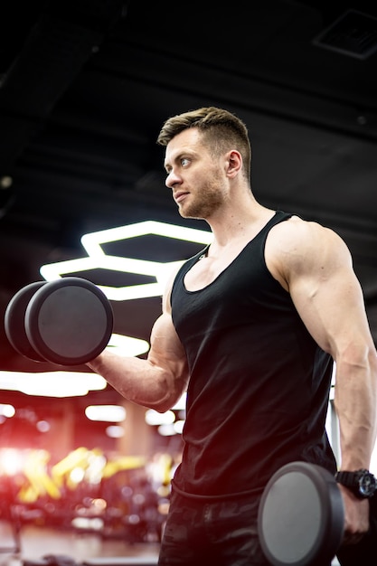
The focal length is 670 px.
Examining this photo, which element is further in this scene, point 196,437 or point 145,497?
point 145,497

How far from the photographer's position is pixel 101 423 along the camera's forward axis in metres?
26.9

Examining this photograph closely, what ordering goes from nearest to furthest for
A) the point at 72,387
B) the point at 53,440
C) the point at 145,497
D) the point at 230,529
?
1. the point at 230,529
2. the point at 72,387
3. the point at 145,497
4. the point at 53,440

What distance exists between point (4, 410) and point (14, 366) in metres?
0.89

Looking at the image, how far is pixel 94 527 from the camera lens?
13977 millimetres

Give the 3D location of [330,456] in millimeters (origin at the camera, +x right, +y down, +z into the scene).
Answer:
(349, 425, 1653)

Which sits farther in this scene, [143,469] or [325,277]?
[143,469]

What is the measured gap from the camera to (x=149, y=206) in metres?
6.80

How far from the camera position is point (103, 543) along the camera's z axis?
38.7 feet

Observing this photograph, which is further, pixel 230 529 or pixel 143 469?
pixel 143 469

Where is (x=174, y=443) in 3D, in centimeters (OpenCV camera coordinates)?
(-58, 641, 2689)

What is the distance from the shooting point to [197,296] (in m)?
1.81

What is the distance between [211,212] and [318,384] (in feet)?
1.97

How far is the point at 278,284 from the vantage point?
5.49ft

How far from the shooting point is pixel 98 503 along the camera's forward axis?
14.7 meters

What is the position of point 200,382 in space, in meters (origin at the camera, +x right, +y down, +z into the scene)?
(0.03, 0.26, 1.78)

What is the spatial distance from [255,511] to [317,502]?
27 centimetres

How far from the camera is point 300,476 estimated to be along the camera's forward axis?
4.54ft

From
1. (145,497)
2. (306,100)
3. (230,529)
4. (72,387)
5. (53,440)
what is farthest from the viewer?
(53,440)

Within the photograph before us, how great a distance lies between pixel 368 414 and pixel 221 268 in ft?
1.87

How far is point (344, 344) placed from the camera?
5.07 ft

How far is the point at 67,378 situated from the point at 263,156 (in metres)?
5.56

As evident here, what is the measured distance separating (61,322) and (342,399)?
0.76 meters
